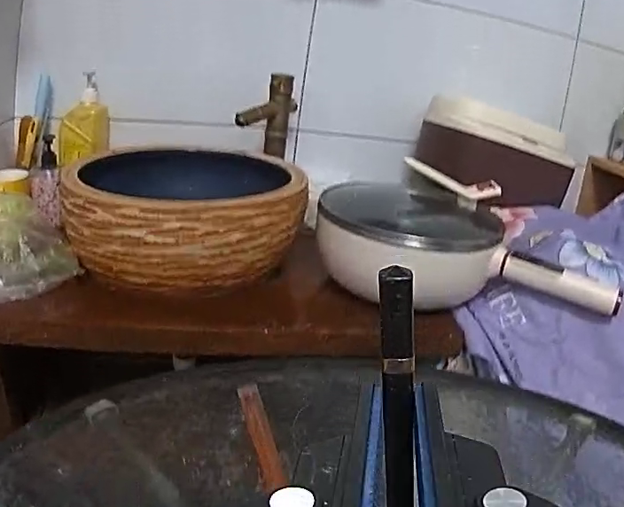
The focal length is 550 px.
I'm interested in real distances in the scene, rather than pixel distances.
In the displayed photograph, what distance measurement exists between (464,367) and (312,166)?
548 mm

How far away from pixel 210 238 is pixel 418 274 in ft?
0.905

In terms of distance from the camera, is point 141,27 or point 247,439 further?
point 141,27

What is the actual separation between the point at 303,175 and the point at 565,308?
0.446m

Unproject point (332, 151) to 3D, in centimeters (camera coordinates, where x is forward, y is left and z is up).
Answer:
(109.8, -4.0, 20.8)

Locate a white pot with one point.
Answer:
[416,260]

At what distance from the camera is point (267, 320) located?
70.6 cm

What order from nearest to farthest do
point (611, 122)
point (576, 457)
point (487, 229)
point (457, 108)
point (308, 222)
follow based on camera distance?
point (576, 457), point (487, 229), point (457, 108), point (308, 222), point (611, 122)

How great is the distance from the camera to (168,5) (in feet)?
3.107

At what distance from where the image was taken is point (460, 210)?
32.16 inches

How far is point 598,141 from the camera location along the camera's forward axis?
1.166m

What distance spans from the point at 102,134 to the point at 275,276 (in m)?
0.460

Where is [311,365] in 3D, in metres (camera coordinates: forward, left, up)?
(0.630, 0.002, -0.131)

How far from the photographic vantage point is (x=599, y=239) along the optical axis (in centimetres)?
85.8

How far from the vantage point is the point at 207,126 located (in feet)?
3.426

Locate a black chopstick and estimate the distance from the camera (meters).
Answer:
(394, 370), 0.120 meters

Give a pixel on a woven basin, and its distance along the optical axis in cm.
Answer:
[183,220], 65.7 cm

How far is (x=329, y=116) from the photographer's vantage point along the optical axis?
1.071 m

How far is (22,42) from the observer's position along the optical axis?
923 mm

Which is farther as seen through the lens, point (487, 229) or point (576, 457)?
point (487, 229)
